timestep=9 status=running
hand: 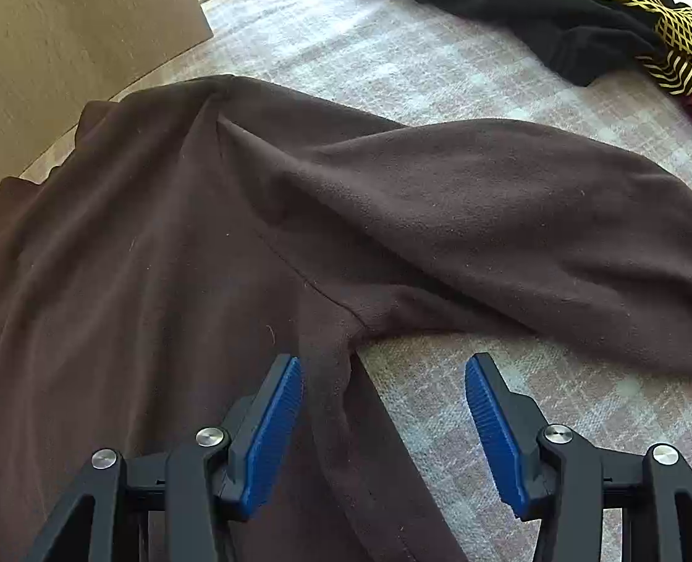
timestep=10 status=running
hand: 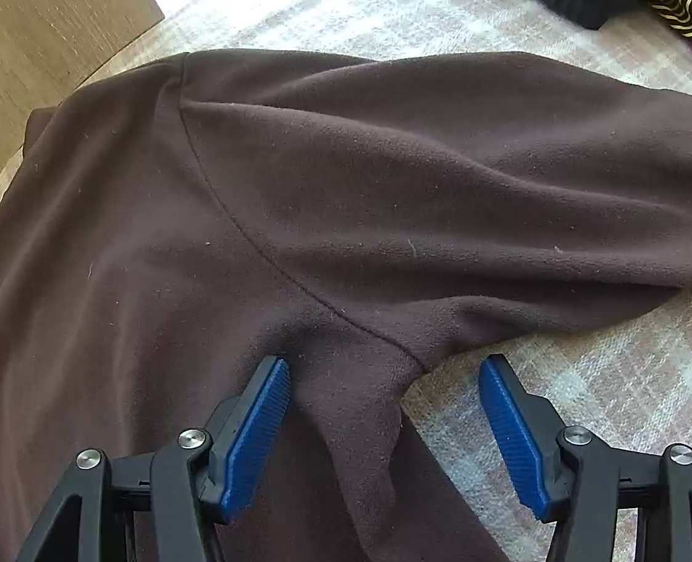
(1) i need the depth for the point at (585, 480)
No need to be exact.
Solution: 2 inches
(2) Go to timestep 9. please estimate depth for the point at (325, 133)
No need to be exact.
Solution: 7 inches
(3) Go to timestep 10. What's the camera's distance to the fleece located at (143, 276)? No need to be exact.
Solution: 5 inches
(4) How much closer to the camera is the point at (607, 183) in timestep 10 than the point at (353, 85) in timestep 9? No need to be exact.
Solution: 4 inches
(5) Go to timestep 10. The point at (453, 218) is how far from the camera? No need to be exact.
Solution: 4 inches
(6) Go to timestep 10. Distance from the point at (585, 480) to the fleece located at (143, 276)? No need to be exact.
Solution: 6 inches
